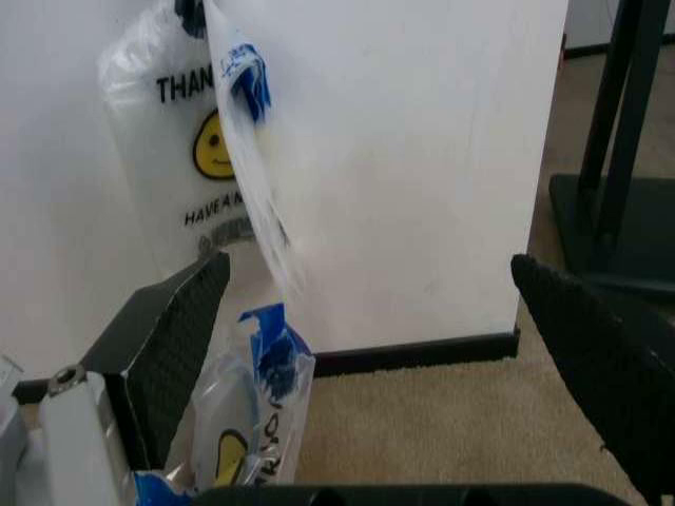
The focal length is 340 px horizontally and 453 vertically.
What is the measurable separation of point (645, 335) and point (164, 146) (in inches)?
21.34

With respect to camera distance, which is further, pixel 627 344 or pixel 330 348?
pixel 330 348

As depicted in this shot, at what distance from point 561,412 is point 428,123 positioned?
472mm

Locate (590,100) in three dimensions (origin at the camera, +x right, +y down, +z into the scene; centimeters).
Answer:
(127.5, -57.4, 167.1)

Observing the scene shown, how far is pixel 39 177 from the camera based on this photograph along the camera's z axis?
22.63 inches

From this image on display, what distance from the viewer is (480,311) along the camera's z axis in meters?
0.682

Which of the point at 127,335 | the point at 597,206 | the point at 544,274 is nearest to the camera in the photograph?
the point at 127,335

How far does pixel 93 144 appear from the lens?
21.76 inches

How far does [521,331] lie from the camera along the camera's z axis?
76.4cm

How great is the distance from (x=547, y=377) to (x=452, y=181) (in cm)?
37.5

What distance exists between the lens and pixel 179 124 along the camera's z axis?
495 millimetres

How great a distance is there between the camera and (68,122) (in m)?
0.539

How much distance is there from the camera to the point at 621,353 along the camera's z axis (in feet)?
0.264

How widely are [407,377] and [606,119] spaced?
2.771 feet

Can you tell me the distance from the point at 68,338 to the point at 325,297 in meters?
0.551

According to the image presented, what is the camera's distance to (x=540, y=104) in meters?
0.532

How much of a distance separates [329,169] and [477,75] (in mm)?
251

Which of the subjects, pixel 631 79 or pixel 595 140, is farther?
pixel 595 140

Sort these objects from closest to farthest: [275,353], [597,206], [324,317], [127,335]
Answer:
[127,335]
[275,353]
[324,317]
[597,206]

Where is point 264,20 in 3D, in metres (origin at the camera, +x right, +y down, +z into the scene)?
(-0.099, -0.251, 0.484)

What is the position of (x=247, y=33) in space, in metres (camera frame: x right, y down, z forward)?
(-0.124, -0.240, 0.490)

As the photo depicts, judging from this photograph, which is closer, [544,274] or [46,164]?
[544,274]

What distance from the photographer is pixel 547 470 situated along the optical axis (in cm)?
56.0
